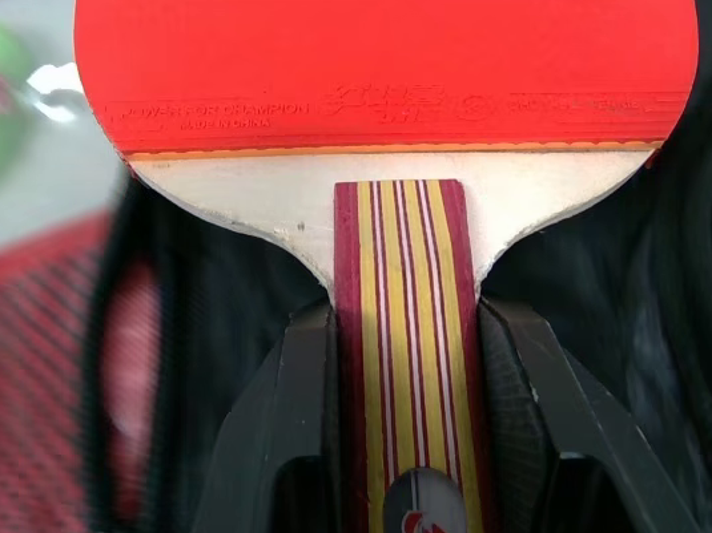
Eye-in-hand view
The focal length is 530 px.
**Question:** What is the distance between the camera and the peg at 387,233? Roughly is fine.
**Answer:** The camera can't see the peg from here.

